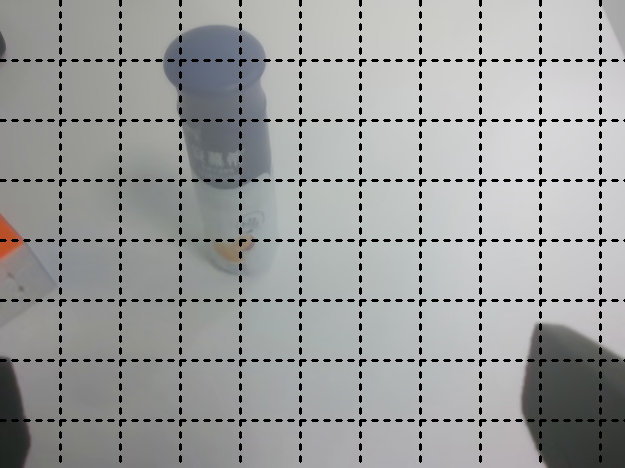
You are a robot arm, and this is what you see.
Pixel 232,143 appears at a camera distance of 29.5 centimetres.
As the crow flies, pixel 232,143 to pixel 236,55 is 4.3 centimetres.
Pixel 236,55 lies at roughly 27.5 centimetres from the camera.
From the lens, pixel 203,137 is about 29.1 centimetres away.
